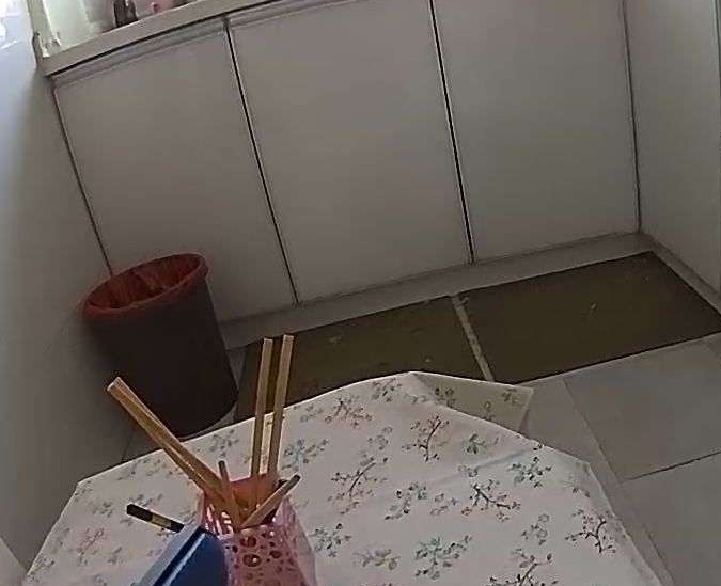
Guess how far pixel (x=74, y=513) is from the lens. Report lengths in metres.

0.714

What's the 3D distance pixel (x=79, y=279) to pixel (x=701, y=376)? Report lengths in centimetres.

122.0

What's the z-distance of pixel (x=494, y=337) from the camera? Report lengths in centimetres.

134.1

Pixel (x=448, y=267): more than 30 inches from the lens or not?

Yes

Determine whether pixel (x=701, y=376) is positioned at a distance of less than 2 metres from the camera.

Yes

